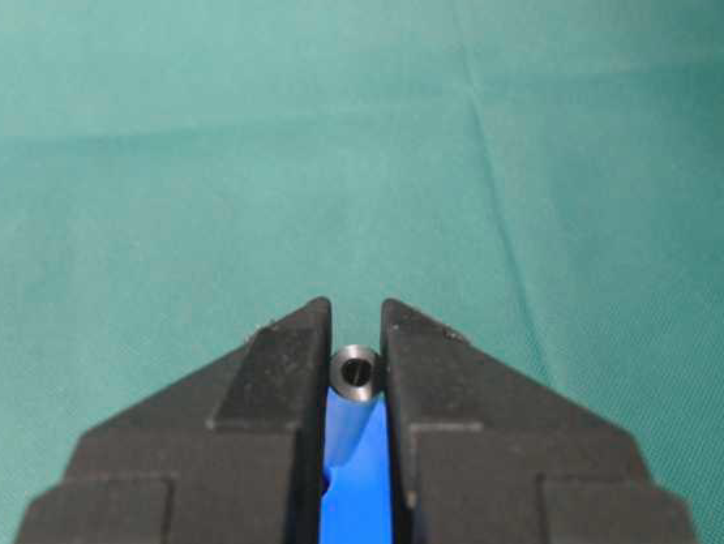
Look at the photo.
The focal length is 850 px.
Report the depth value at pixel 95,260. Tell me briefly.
302 millimeters, roughly.
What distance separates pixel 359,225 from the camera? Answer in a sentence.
The camera is 310 millimeters from pixel 359,225.
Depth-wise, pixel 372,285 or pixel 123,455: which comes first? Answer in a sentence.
Pixel 123,455 is nearer.
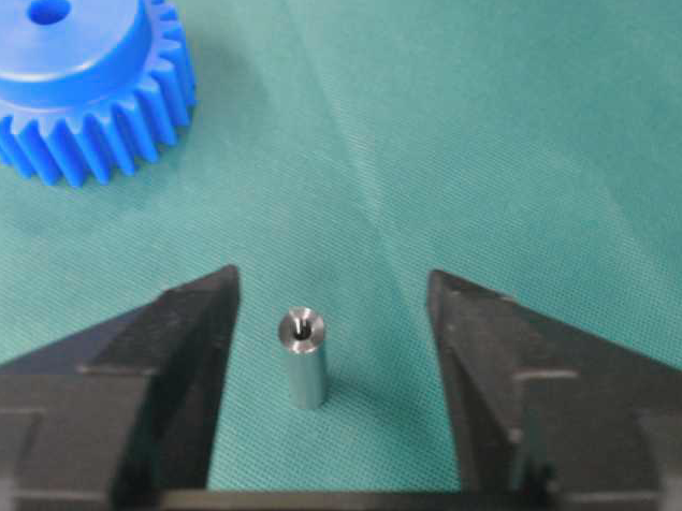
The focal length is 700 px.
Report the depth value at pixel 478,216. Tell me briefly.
236 millimeters, roughly.
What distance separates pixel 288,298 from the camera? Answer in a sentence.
The camera is 222 millimeters from pixel 288,298.
